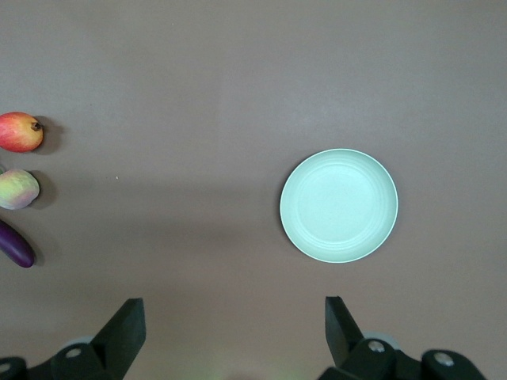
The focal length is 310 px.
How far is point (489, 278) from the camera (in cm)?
61.8
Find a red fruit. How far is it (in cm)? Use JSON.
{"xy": [20, 128], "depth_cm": 56.9}
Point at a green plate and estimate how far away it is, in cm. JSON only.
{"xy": [338, 201], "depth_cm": 61.0}
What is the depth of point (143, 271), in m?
0.658
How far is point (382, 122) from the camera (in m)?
0.585
